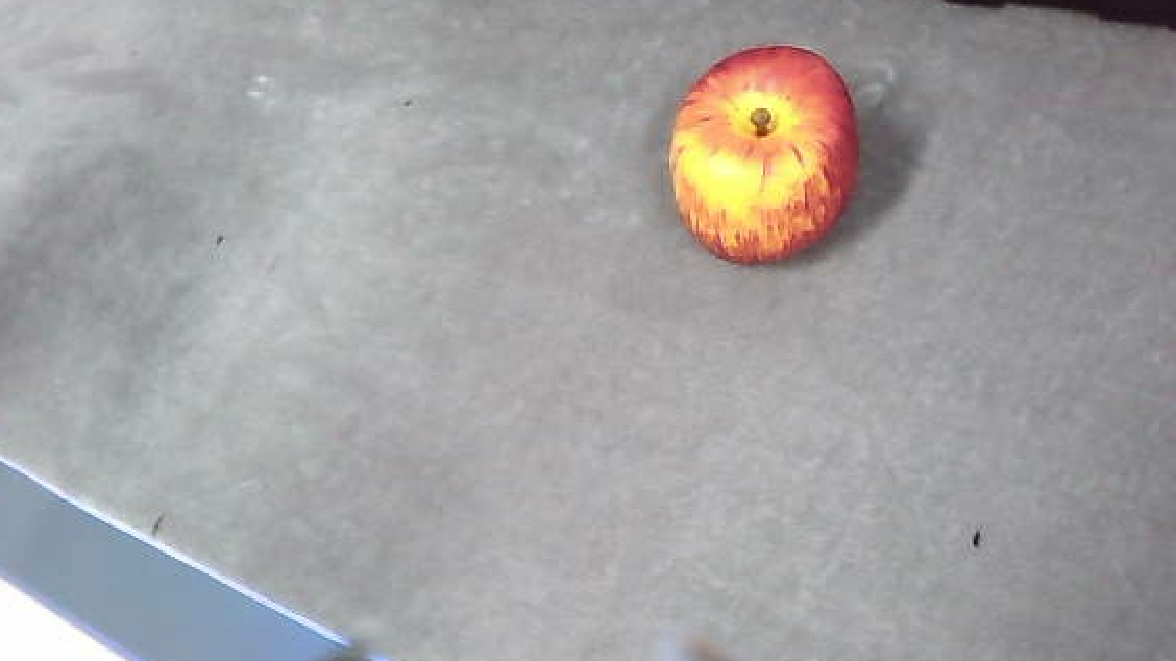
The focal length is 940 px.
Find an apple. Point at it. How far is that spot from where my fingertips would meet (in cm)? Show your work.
Where the fingertips would meet: at (524, 653), depth ≈ 13.4 cm
Apple: at (762, 153), depth ≈ 32.9 cm
Forward = object depth − fingertip depth = 32.9 − 13.4 = 19.5 cm
Right of the fingertips ≈ 8.3 cm
Down from the fingertips ≈ -13.8 cm
Total distance = √(forward² + right² + down²) = √(19.5² + 8.3² + (-13.8)²) = 25.3 cm
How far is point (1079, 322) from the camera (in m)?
0.33
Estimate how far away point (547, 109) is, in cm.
45.4
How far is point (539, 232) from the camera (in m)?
0.43
